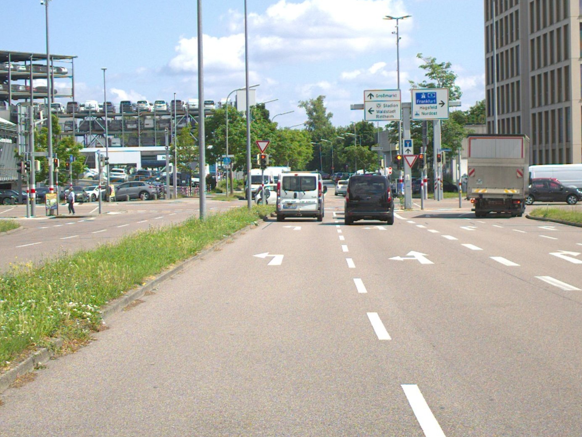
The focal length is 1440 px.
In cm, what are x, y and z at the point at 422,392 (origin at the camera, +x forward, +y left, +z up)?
(1052, -96, -126)

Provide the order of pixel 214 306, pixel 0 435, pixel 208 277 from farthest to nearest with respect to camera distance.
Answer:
1. pixel 208 277
2. pixel 214 306
3. pixel 0 435

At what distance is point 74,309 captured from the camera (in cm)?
1405

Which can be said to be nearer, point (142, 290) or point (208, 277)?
point (142, 290)

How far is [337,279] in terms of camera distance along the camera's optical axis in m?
22.9

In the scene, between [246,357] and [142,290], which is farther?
[142,290]

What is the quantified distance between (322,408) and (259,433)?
107 cm

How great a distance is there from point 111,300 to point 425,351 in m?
4.61

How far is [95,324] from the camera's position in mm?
14396

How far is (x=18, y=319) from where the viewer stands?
13.2 meters

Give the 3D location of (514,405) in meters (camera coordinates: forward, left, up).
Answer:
(9.96, -1.55, -1.28)

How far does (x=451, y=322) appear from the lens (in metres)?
15.7

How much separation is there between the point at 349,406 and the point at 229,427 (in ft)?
3.74

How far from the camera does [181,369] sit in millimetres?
11940

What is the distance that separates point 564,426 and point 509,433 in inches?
20.8

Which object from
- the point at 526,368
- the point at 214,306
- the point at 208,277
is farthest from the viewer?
the point at 208,277

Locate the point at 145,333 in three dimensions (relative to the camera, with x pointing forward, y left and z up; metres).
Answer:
(14.60, 1.48, -1.16)

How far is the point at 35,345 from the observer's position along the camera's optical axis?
11808mm

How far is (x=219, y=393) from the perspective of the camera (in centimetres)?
1049

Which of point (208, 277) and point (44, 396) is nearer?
point (44, 396)

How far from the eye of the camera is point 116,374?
37.9ft

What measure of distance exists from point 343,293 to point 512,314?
3.76 meters

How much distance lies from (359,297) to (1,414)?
32.8 feet
